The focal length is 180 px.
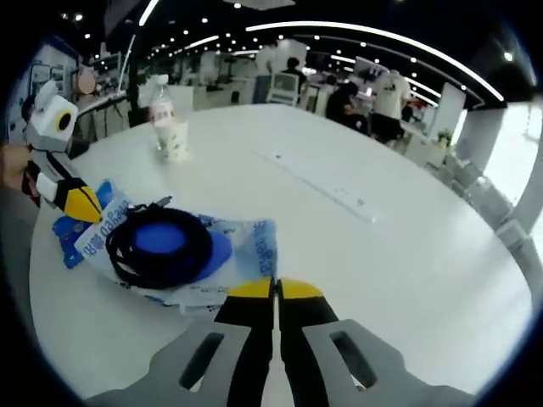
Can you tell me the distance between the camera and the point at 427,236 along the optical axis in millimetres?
256

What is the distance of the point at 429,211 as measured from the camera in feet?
1.07

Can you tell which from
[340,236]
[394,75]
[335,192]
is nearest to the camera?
[340,236]

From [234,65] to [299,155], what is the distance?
5.59 m

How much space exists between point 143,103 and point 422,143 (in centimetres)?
357.1

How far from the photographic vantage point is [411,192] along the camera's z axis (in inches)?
15.12

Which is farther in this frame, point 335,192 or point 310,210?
point 335,192

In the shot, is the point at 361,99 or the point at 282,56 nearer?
the point at 361,99

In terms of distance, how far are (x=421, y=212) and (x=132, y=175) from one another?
62.0 centimetres

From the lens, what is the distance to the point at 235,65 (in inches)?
164.35

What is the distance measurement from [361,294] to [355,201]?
0.18 metres

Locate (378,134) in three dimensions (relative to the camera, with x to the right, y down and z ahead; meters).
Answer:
(1.373, -0.883, 1.983)

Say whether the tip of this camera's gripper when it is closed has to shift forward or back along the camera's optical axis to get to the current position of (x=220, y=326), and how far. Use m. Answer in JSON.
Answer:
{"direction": "back", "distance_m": 0.072}

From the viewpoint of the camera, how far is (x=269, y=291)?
0.09 metres

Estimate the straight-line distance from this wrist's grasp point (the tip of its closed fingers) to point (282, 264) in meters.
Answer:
0.06

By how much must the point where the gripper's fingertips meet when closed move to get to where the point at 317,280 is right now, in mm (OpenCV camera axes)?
(35, 30, 50)

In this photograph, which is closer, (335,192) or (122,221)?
(122,221)

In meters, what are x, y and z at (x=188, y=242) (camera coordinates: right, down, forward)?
(-0.084, 0.041, 0.158)

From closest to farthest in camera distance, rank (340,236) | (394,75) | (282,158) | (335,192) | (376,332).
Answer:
(376,332) → (340,236) → (335,192) → (282,158) → (394,75)

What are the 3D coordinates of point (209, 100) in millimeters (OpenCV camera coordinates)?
(-1730, -2679, 4036)

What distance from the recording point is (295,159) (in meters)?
0.39

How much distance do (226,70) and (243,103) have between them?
1.49m

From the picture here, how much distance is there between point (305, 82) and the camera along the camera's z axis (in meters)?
2.58

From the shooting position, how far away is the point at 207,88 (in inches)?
175.26

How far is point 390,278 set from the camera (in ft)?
0.60

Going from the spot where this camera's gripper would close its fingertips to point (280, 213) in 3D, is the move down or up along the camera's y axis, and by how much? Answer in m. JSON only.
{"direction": "up", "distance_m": 0.038}

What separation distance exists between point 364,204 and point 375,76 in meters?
3.09
